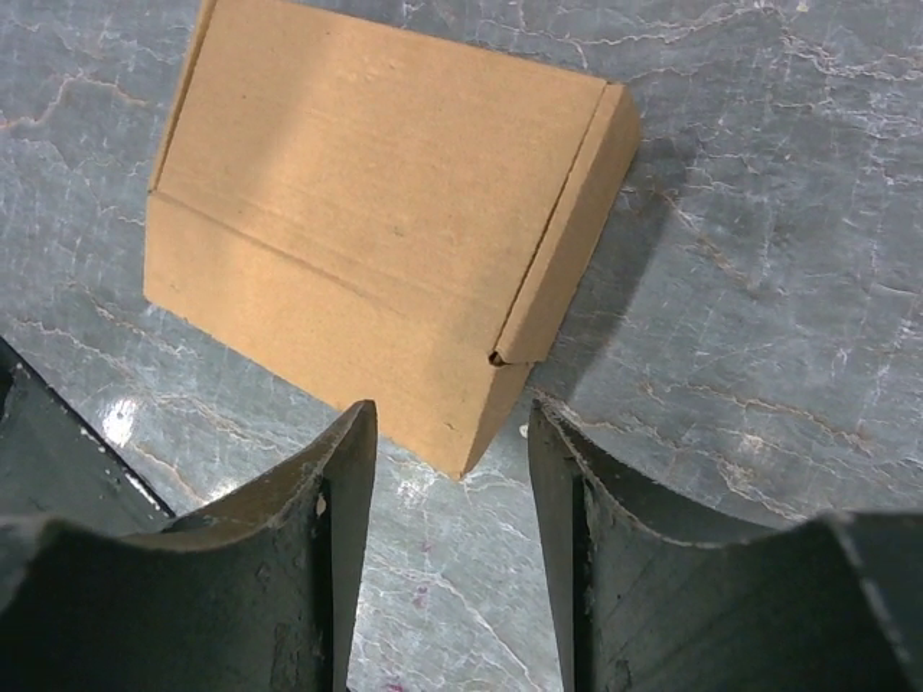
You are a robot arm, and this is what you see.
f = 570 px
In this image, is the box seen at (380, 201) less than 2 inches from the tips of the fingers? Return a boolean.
False
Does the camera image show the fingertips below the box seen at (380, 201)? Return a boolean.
True
